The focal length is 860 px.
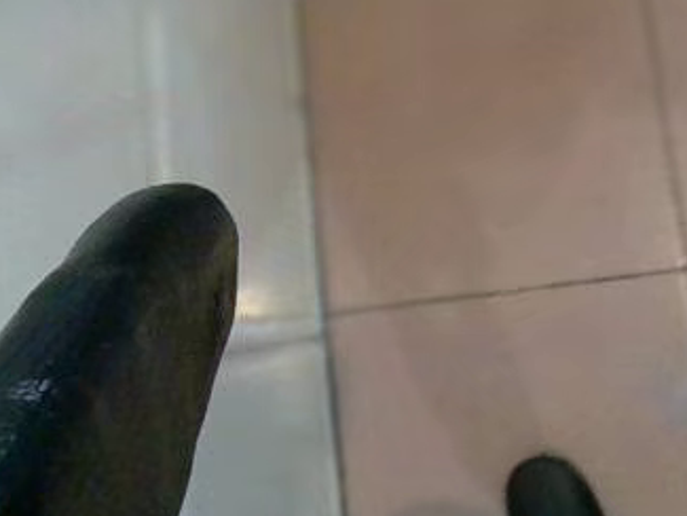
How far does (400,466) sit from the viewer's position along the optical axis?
68.8cm

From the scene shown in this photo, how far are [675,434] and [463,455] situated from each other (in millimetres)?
161

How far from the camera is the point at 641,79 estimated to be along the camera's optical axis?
649mm

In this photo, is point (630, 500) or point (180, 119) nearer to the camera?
point (180, 119)

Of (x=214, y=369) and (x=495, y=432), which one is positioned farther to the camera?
(x=495, y=432)

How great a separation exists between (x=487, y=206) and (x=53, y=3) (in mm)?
397

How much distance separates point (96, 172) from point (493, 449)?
0.404 metres

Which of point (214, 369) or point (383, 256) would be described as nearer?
point (214, 369)

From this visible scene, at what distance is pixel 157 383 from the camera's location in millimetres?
81

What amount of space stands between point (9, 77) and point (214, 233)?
26.5 centimetres

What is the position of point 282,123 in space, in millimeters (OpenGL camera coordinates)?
(-46, 102, -660)

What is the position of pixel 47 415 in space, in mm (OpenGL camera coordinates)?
(-21, -11, -65)

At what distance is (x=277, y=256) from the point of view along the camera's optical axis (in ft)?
2.038

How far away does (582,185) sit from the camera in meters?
0.658

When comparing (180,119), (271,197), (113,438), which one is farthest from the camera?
(271,197)

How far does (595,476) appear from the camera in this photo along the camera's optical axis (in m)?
0.644

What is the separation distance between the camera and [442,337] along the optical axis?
68.3 cm

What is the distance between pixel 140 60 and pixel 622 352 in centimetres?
41.2

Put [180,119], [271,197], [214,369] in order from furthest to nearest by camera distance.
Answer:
[271,197] > [180,119] > [214,369]

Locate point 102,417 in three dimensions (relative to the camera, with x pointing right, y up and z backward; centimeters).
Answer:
(-1.8, -1.2, -6.9)

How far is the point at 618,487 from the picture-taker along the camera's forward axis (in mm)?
638

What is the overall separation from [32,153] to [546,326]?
0.431 meters

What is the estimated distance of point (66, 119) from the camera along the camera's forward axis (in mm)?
364
